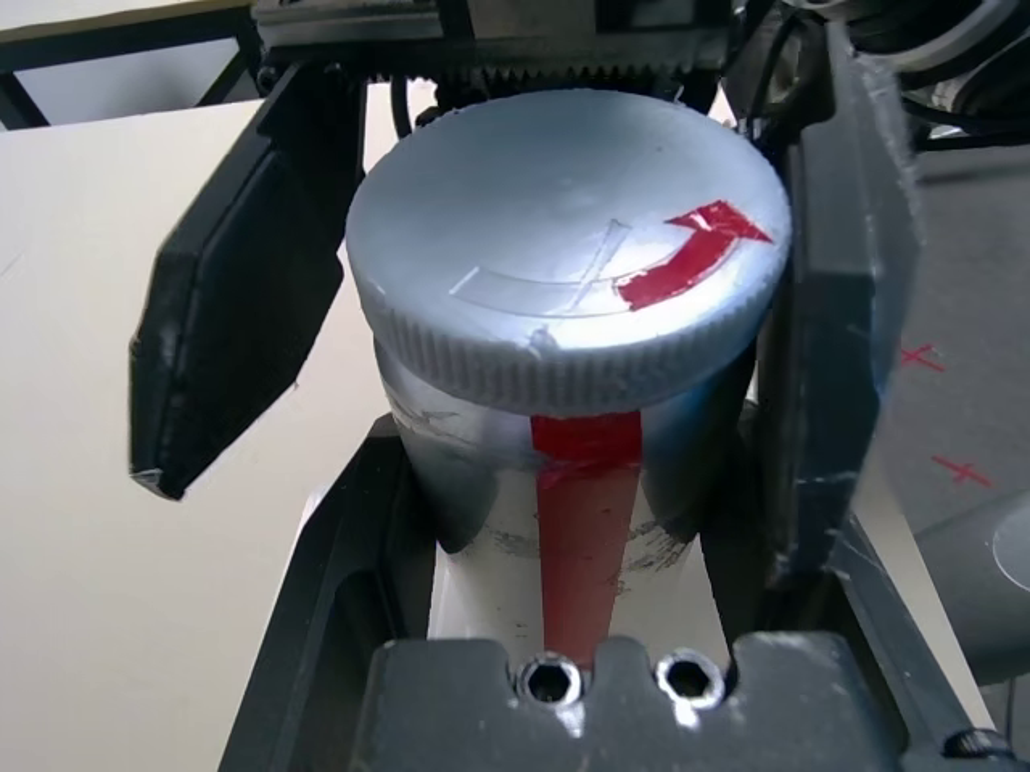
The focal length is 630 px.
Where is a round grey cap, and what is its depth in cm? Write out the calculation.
Location: (567, 253)
Edge pixels: (348, 253), (786, 253)
Size in pixels = 786 − 348 = 438 px
True size ≈ 4.9 cm
Distance = focal length × true size ÷ size in pixels = 630 × 4.9 ÷ 438 = 7.0 cm
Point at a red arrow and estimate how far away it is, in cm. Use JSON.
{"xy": [716, 224], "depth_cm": 7.0}
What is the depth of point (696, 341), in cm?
6.3
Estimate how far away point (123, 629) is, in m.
0.28
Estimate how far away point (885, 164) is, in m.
0.08
